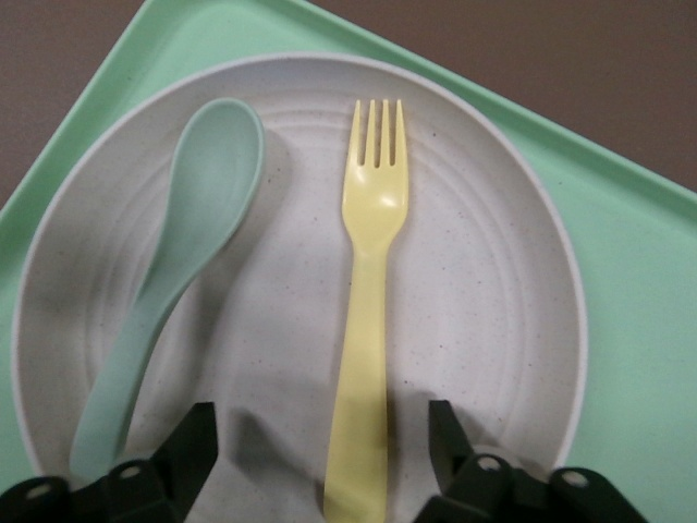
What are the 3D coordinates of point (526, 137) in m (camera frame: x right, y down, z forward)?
(0.069, -0.049, 0.165)

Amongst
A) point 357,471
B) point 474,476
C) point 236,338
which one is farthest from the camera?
point 236,338

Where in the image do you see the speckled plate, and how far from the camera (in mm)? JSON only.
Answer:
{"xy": [491, 305], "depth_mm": 153}

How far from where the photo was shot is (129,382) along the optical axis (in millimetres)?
141

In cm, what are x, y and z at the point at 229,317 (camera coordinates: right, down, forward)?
(-4.8, 2.2, 16.7)

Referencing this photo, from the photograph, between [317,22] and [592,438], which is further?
[317,22]

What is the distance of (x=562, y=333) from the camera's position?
13.8 cm

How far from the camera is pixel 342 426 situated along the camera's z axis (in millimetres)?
149

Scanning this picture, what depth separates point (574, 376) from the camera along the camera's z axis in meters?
0.13

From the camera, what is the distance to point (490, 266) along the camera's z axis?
15.5 centimetres

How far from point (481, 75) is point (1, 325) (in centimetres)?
22.9

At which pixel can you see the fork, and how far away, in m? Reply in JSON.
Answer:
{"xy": [370, 294], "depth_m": 0.155}

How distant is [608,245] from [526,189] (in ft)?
0.16

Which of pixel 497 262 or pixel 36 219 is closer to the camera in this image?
pixel 497 262

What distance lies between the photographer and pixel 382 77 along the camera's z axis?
5.96 inches

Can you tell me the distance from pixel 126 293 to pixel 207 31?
0.399ft

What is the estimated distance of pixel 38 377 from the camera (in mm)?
148

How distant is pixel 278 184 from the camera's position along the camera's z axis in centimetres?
17.1

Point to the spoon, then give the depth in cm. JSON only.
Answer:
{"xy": [173, 274], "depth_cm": 14.8}

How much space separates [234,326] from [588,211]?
0.15 m
